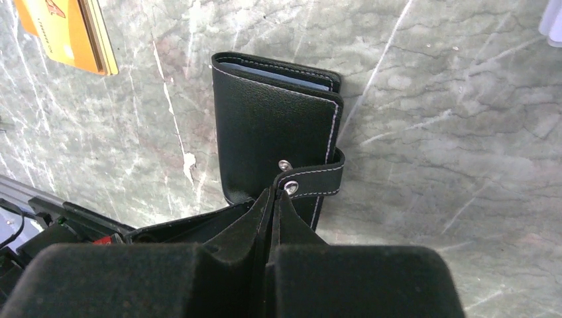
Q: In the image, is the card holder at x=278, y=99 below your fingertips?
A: No.
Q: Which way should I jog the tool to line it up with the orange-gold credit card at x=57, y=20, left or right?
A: From what I can see, left.
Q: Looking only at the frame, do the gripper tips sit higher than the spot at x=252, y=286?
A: Yes.
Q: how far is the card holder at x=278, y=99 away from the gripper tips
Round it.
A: Something like 5 cm.
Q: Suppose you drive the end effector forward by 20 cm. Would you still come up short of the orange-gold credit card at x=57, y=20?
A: No.
